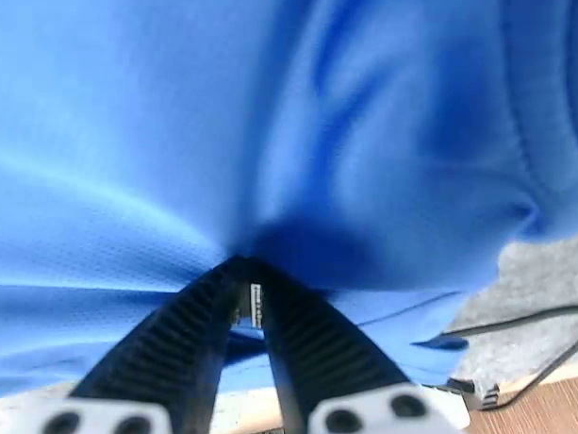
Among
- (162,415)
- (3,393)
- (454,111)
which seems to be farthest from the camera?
(3,393)

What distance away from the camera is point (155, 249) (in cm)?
13.2

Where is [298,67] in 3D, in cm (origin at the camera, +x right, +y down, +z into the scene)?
(0.2, -3.3, 9.3)

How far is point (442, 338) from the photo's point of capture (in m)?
0.20

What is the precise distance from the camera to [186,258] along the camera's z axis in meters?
0.14

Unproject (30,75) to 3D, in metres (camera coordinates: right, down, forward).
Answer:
(-0.052, -0.028, 0.085)

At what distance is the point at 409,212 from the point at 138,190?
78 mm

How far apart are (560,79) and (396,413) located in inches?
3.26

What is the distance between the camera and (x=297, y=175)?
0.12 m

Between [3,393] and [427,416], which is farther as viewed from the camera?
[3,393]

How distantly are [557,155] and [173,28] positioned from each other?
0.10m

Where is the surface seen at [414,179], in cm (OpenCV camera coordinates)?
(3.5, -1.0, 12.0)

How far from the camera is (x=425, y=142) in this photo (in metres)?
0.11

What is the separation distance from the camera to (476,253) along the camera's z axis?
0.14 meters

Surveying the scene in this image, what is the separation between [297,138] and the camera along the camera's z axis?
0.11 metres

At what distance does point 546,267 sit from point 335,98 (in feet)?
0.39

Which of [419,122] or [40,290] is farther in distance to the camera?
[40,290]

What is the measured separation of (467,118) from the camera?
106 millimetres

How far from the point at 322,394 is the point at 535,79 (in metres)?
0.08

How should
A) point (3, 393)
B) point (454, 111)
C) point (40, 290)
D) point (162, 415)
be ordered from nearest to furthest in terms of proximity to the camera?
point (162, 415)
point (454, 111)
point (40, 290)
point (3, 393)

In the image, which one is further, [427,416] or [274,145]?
[274,145]

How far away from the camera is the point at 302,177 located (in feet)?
0.39
